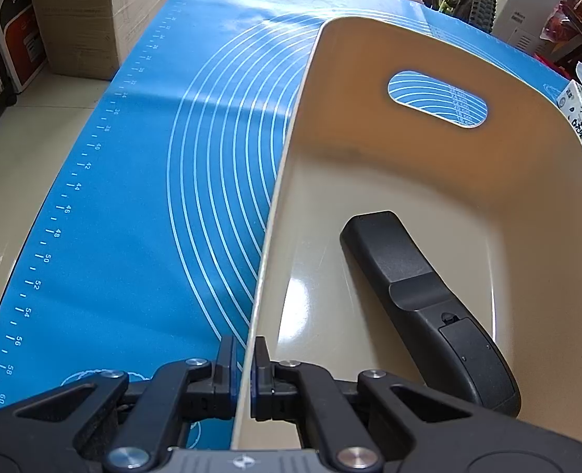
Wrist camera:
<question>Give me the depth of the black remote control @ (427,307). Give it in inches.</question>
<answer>8.6 inches</answer>
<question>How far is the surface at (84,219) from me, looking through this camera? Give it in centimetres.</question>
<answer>24.1 centimetres</answer>
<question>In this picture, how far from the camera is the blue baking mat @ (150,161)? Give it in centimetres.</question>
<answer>27.3 centimetres</answer>
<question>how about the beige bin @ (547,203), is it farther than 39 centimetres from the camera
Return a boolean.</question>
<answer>false</answer>
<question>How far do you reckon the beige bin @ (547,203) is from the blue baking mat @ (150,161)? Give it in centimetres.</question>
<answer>29.7 centimetres</answer>
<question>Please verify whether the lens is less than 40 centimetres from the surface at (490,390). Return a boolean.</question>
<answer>true</answer>
